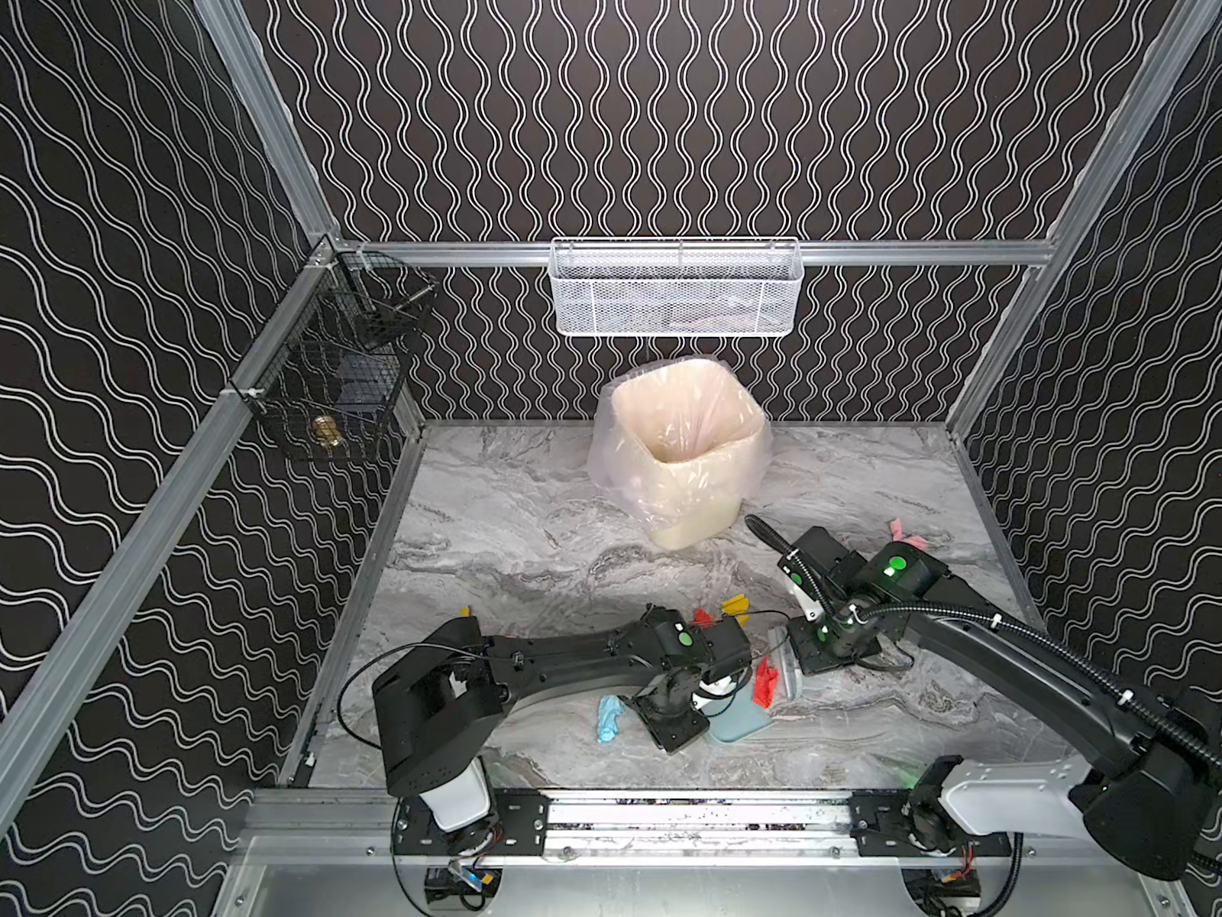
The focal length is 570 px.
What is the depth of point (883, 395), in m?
1.22
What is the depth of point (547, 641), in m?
0.51
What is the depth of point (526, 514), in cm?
108.4
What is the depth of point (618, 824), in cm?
77.3
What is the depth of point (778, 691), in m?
0.86
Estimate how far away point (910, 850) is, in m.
0.74
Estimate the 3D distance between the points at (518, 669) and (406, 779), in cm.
11.1
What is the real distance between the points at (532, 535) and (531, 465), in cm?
17.4
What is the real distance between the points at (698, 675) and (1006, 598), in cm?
67.5
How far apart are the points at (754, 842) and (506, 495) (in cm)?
71.2
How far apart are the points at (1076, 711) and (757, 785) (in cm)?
47.3
